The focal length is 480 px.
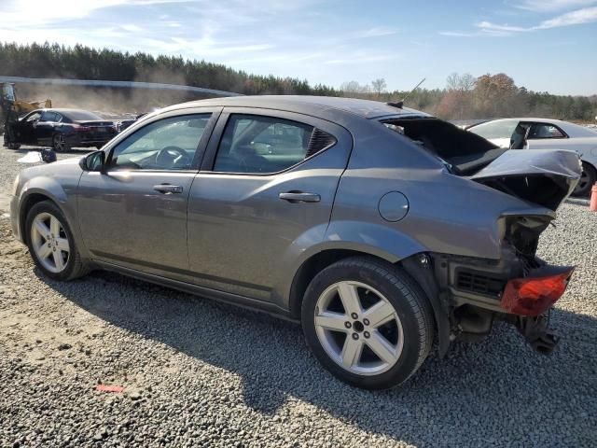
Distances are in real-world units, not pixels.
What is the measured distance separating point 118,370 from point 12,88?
1861 cm

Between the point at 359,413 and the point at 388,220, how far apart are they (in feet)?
3.50

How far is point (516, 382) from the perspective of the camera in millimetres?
2951

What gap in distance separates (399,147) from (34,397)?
2.49m

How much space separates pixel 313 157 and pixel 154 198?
1273 millimetres

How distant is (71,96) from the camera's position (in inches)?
1805

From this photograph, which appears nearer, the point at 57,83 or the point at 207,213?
the point at 207,213

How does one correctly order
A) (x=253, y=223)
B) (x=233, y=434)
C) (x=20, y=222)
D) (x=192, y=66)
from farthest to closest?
(x=192, y=66) → (x=20, y=222) → (x=253, y=223) → (x=233, y=434)

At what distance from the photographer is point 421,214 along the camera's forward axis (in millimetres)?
2561

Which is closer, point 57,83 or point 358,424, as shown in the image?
point 358,424

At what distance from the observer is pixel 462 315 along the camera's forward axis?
106 inches

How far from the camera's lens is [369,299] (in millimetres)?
2850

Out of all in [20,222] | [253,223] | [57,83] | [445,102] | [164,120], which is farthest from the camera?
[57,83]

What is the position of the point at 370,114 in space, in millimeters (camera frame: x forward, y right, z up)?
(3078, 460, 697)

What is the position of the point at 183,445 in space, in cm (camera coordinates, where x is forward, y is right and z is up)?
(237, -56, -108)

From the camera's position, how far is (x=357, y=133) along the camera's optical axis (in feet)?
9.48

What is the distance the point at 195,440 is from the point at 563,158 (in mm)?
2497

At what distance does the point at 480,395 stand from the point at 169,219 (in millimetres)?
2314

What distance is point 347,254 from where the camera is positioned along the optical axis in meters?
2.88

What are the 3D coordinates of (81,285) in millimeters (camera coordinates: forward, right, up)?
(4285, -1920, -541)

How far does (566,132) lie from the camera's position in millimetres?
9406

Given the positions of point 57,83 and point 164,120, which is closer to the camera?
point 164,120

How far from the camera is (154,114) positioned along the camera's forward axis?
12.5ft
